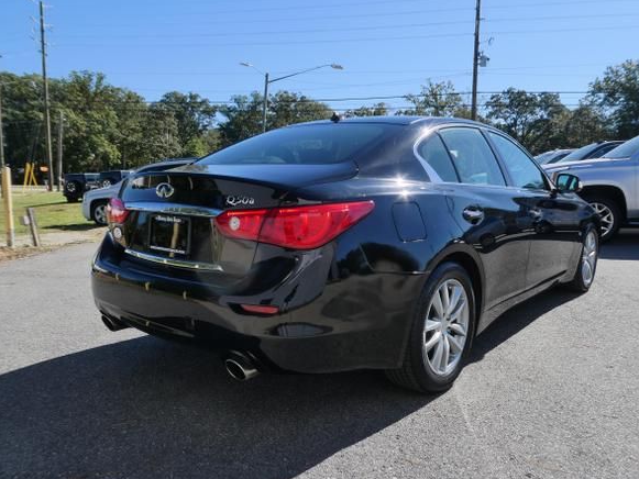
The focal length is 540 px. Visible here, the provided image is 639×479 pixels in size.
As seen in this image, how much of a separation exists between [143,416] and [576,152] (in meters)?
14.7

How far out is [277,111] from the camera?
2986 inches

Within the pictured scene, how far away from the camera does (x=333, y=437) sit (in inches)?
103

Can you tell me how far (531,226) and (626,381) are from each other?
1255 millimetres

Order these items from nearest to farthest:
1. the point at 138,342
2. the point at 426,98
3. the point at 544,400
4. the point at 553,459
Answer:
the point at 553,459
the point at 544,400
the point at 138,342
the point at 426,98

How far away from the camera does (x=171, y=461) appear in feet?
7.92

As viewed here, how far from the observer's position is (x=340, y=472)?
7.64 ft

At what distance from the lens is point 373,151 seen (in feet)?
9.88

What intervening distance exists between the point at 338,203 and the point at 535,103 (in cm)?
7044

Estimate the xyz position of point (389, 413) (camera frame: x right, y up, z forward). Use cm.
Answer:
(38, -93, 286)

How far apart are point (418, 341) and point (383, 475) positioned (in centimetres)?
75

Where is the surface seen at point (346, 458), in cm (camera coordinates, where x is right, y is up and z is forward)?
(13, -100, 244)

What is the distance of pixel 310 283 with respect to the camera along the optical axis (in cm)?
242

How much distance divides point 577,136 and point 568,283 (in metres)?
63.4

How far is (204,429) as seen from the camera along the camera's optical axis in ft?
8.89

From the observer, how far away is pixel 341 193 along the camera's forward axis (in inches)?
101

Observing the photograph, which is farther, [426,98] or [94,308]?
[426,98]

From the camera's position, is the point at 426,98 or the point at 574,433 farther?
the point at 426,98

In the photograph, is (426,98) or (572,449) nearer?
(572,449)

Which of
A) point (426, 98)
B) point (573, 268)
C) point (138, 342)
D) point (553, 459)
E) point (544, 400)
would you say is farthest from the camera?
point (426, 98)

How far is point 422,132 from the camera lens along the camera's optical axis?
3332mm

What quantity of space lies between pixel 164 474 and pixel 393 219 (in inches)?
61.5

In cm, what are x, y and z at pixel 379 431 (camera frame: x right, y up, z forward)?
(30, -96, 268)
